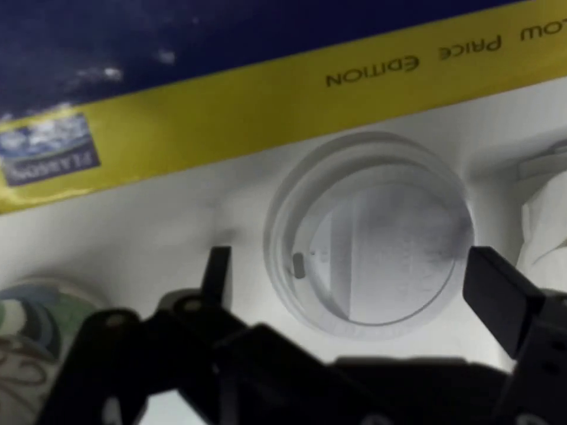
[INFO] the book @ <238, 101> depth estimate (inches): 4.8
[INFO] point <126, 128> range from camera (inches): 4.6
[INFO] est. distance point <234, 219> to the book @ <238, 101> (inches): 2.5
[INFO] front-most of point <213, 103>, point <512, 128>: point <213, 103>
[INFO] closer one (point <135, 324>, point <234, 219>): point <135, 324>
